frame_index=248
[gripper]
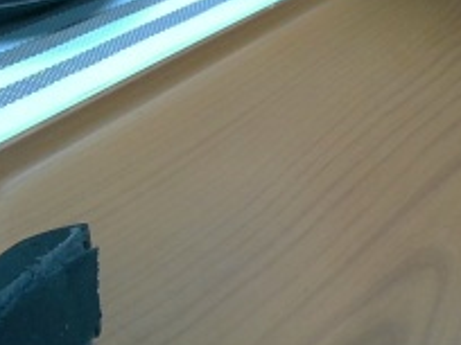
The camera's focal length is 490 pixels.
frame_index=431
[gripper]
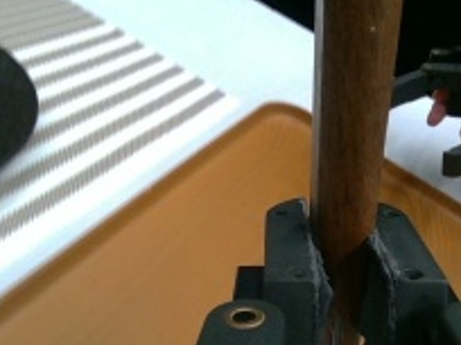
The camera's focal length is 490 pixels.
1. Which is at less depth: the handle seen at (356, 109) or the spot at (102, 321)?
The handle seen at (356, 109) is nearer.
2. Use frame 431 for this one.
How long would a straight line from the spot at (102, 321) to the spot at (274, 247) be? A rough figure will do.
19 cm
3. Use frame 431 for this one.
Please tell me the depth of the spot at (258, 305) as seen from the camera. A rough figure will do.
It's 7 cm away.
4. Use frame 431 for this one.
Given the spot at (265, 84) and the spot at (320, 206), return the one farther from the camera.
The spot at (265, 84) is deeper.
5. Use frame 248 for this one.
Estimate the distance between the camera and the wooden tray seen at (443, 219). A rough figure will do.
19 cm or so.
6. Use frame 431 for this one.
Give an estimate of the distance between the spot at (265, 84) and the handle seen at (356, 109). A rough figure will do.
Just about 42 cm.
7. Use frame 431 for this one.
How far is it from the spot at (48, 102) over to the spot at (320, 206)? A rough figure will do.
About 33 cm.
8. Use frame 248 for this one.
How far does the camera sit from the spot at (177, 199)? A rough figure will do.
Estimated at 19 cm.
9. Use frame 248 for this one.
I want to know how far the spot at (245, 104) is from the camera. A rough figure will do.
About 23 cm from the camera.
